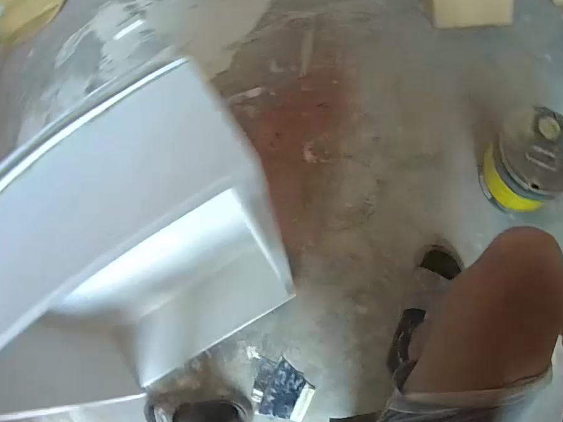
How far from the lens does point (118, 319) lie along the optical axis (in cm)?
65.9

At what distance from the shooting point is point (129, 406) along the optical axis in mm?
855

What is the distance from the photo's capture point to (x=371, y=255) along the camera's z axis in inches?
30.60

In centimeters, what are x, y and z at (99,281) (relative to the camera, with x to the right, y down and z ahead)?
(-32.3, 11.0, 62.2)

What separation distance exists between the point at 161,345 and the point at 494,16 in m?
1.039

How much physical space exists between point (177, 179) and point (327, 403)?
26.38 inches

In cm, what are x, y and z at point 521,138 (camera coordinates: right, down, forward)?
(39.8, -14.1, 56.2)

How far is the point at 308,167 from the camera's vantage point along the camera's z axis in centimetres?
85.6

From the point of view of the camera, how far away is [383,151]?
820 millimetres

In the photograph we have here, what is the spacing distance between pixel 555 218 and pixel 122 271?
0.889 metres

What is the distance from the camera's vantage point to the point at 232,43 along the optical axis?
38.68 inches

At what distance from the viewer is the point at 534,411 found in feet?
1.880

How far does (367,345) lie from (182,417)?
0.427 meters

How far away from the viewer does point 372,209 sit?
797mm

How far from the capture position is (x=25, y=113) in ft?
4.010

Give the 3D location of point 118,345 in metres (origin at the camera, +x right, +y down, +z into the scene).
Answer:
(-0.316, 0.240, 0.659)
